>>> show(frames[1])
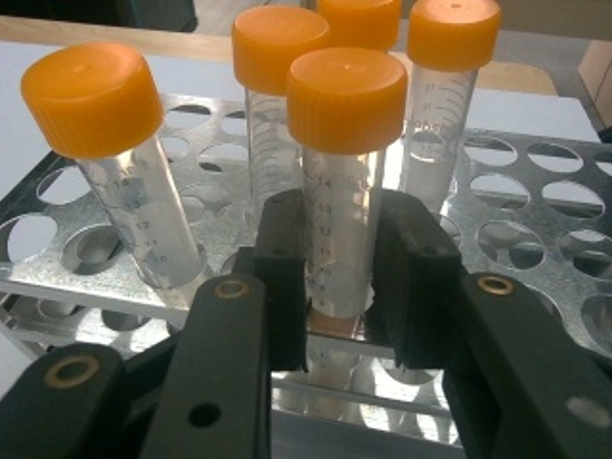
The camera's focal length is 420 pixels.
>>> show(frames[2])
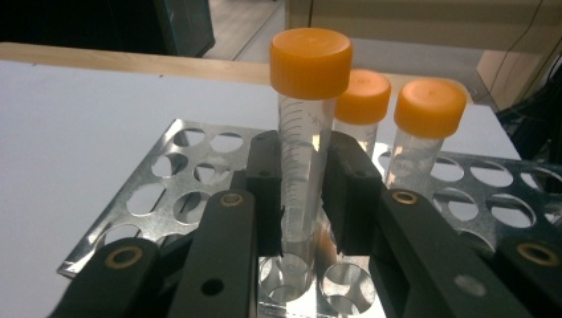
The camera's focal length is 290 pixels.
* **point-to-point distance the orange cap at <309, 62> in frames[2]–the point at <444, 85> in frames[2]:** 6.0 cm
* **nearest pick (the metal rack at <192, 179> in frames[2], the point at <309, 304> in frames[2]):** the point at <309, 304> in frames[2]
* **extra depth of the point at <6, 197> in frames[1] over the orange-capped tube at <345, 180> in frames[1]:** 5.9 cm
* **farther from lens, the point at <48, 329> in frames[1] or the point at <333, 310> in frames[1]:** the point at <48, 329> in frames[1]
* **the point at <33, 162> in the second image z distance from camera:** 26.1 cm
